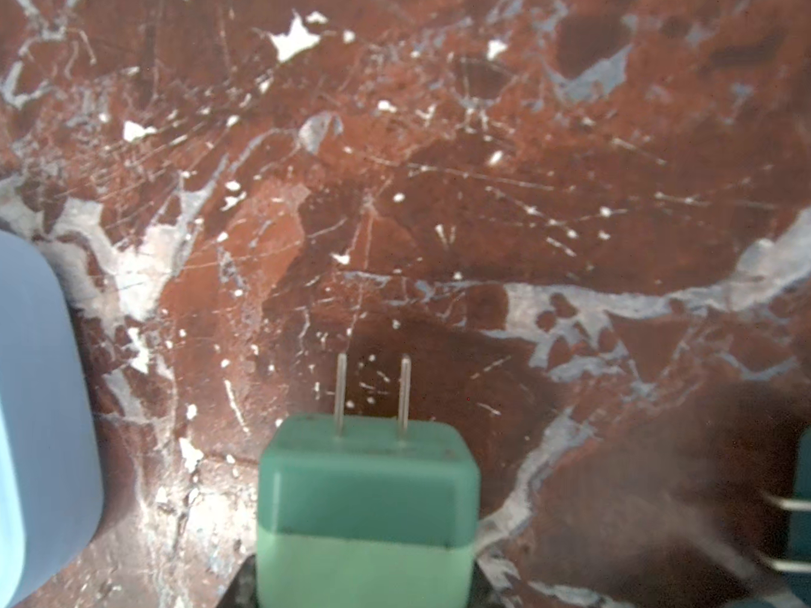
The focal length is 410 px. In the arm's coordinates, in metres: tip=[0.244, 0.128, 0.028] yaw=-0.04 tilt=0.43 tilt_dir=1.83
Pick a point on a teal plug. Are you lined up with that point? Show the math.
Teal plug: at (370, 487)
Where the gripper would land: (348, 574)
Gap right in the image ≈ 0.007 m
Gap up in the image ≈ 0.026 m
Image right, in the arm's axes = (cos(yaw), sin(yaw)) = (cos(-0.04), sin(-0.04)) = (0.999, -0.040)
Image up, in the arm's axes = (-sin(yaw), cos(yaw)) = (0.040, 0.999)
Move = gap right · image right + gap up · image up = 0.007 · (0.999, -0.040) + 0.026 · (0.040, 0.999) = (0.008, 0.026) m
Goal = tip + move = (0.244, 0.128) + (0.008, 0.026) = (0.252, 0.154) m
Distance to move = √(0.008² + 0.026²) = 0.027 m
Lined up (within 0.02 m)? 0.027 ≥ 0.02, so no
